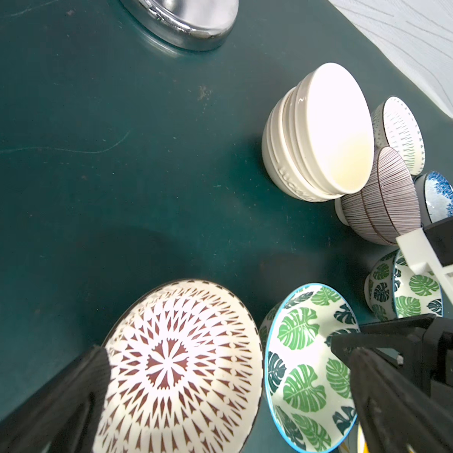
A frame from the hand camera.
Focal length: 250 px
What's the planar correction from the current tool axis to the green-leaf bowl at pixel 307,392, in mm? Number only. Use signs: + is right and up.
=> (75, -161)
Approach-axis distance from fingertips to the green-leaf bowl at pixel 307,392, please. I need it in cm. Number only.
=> 8.6
